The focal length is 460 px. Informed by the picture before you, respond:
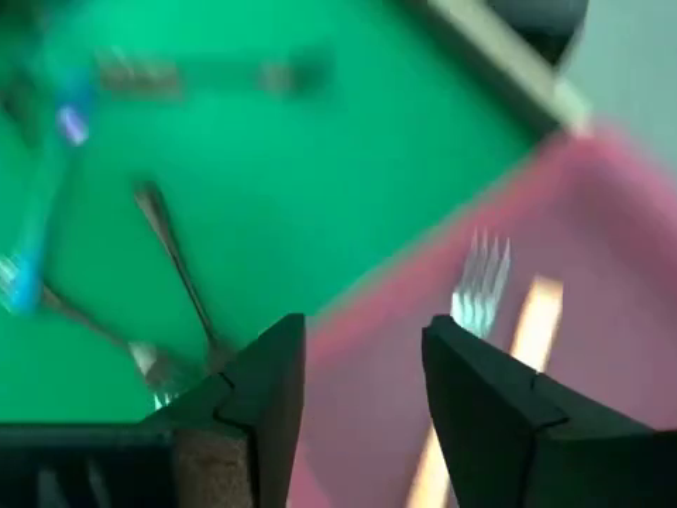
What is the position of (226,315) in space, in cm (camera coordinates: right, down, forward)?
(-7.5, 4.1, 30.2)

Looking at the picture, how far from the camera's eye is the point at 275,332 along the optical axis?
9.2 cm

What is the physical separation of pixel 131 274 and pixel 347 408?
0.175m

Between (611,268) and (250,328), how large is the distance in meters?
0.231

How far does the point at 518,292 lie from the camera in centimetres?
29.0

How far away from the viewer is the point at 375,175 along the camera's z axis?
32.7cm

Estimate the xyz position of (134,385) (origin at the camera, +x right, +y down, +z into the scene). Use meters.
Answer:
(-0.133, 0.086, 0.291)

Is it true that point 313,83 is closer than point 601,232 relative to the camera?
No

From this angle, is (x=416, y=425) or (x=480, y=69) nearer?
(x=416, y=425)

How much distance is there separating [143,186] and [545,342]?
294mm

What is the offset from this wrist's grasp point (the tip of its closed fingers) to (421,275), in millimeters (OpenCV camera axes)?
(45, -5, 178)

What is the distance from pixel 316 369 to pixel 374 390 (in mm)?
38

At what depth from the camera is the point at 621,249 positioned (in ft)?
0.945

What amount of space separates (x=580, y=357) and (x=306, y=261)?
17.8 centimetres

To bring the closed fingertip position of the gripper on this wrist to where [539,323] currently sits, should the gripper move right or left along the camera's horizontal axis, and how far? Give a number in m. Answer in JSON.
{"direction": "right", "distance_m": 0.112}

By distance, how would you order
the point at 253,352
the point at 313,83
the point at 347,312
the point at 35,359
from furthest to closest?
the point at 313,83, the point at 35,359, the point at 347,312, the point at 253,352

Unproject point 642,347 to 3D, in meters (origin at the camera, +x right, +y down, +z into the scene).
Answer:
(0.178, 0.055, 0.273)

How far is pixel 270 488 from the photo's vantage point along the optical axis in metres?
0.070

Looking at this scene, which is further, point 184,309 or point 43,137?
point 43,137

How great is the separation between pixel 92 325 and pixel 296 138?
196 millimetres

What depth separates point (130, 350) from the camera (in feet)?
0.979

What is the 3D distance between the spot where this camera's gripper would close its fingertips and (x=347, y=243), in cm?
20.4

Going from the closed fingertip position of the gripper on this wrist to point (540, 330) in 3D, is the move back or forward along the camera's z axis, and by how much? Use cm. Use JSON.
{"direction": "forward", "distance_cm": 16.2}

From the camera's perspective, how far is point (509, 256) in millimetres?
296

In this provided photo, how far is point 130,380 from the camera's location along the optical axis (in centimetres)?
29.2

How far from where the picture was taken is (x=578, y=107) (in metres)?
0.316

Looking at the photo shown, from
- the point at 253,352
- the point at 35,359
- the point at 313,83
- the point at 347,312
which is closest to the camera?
the point at 253,352
